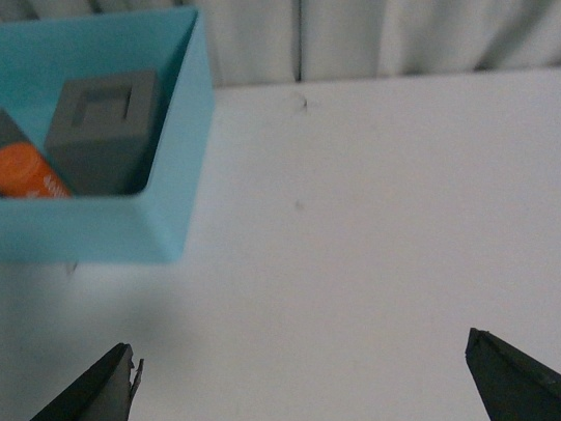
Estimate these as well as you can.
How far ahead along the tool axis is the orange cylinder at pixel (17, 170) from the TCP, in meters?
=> ~0.256 meters
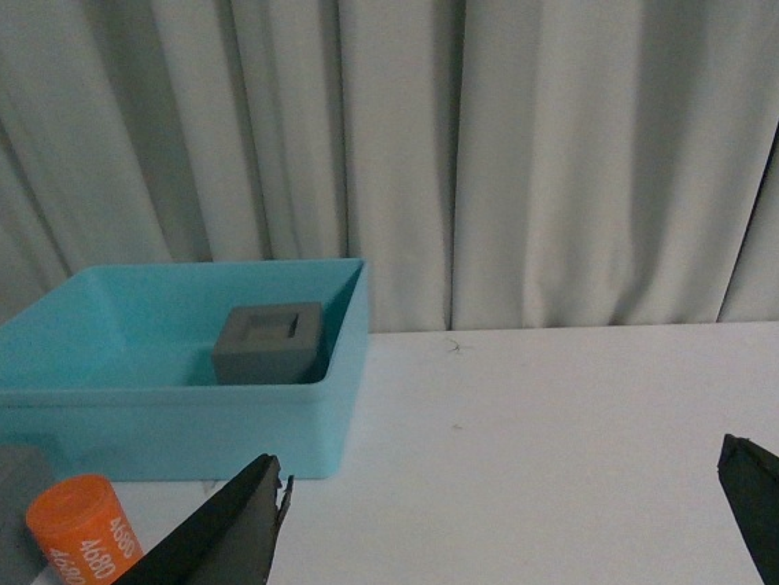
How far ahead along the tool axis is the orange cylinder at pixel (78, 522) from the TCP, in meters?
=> ~0.152 meters
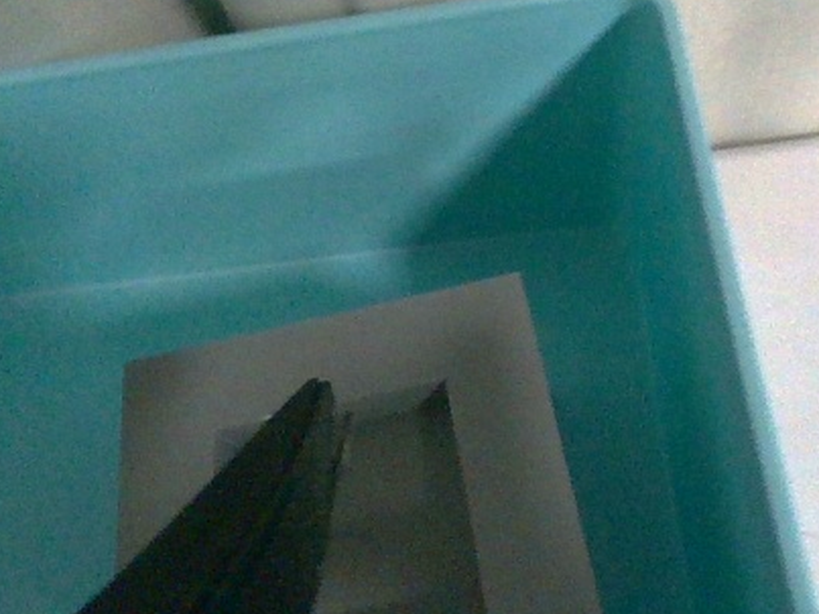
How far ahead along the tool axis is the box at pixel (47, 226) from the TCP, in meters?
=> ~0.142 meters
